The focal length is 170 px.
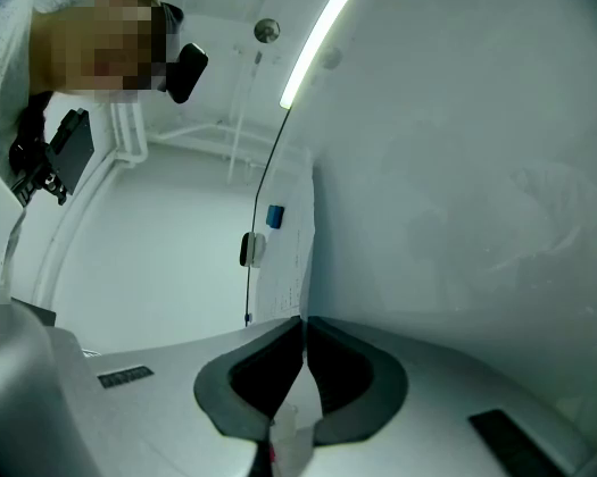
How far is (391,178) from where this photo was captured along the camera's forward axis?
84 mm

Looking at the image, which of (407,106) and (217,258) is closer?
(407,106)

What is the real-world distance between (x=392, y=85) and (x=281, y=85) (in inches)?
94.24

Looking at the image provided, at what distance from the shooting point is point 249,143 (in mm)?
2211

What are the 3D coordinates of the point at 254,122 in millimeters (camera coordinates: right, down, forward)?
(-632, -1622, 2077)

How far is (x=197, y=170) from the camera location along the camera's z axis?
2089 millimetres

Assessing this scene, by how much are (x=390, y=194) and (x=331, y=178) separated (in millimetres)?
74

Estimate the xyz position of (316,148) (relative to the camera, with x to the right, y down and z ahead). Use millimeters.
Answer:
(22, -110, 193)

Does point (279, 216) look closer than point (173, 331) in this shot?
Yes

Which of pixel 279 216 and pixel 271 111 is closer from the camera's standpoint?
pixel 279 216

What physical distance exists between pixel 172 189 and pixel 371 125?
243.9 centimetres

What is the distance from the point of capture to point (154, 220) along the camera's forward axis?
1606mm

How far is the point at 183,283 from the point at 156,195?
1126mm

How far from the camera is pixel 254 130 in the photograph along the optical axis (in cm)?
213.8

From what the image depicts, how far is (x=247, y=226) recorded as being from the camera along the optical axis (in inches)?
81.79

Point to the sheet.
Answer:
(289,264)

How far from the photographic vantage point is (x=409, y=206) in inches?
2.82

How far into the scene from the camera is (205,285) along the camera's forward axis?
1610 mm
